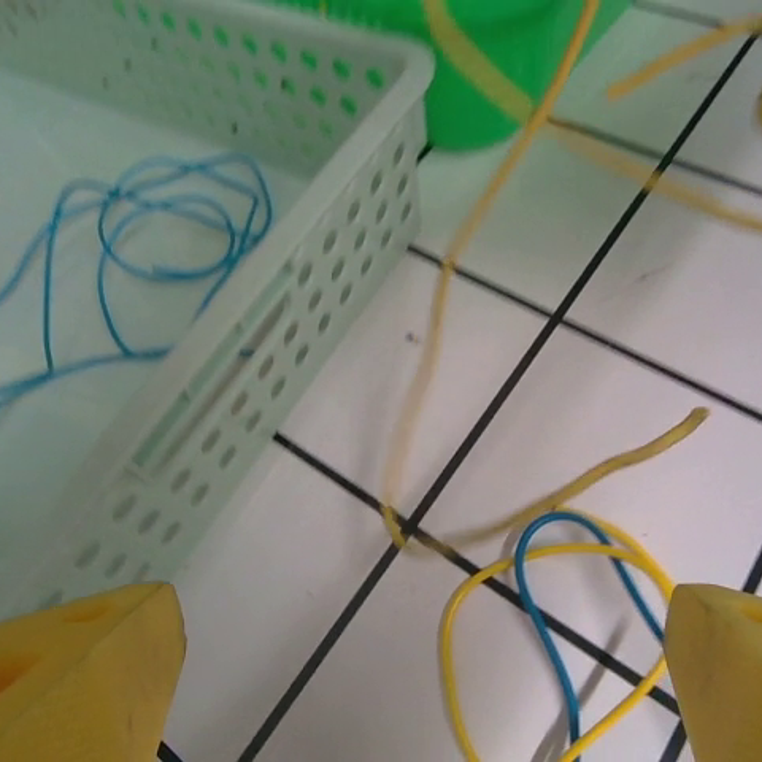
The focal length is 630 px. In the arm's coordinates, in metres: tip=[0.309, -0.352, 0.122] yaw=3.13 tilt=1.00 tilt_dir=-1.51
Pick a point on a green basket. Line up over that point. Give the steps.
Green basket: pixel (524, 35)
Going straight down, the gripper lands at: (462, 683)
Gap right in the picture ≈ 0.034 m
Gap up in the picture ≈ 0.207 m
Picture right, in the arm's axes = (cos(yaw), sin(yaw)) = (cos(3.13), sin(3.13)) = (-1.000, 0.012)
Picture up, in the arm's axes = (-sin(yaw), cos(yaw)) = (-0.012, -1.000)
Move = gap right * picture right + gap up * picture up = 0.034 * (-1.000, 0.012) + 0.207 * (-0.012, -1.000) = (-0.036, -0.207) m
New position = tip + move = (0.309, -0.352) + (-0.036, -0.207) = (0.273, -0.559) m
Distance to move = sqrt((-0.036)^2 + (-0.207)^2) = 0.210 m
Lined up already (within 0.02 m)? 0.210 >= 0.02, so no
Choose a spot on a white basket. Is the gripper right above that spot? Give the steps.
White basket: pixel (34, 94)
Going straight down, the gripper lands at: (462, 683)
Gap right in the picture ≈ -0.235 m
Gap up in the picture ≈ 0.306 m
Picture right, in the arm's axes = (cos(yaw), sin(yaw)) = (cos(3.13), sin(3.13)) = (-1.000, 0.012)
Picture up, in the arm's axes = (-sin(yaw), cos(yaw)) = (-0.012, -1.000)
Move = gap right * picture right + gap up * picture up = -0.235 * (-1.000, 0.012) + 0.306 * (-0.012, -1.000) = (0.231, -0.309) m
New position = tip + move = (0.309, -0.352) + (0.231, -0.309) = (0.540, -0.661) m
Distance to move = sqrt(0.231^2 + (-0.309)^2) = 0.386 m
Lined up (within 0.02 m)? 0.386 >= 0.02, so no
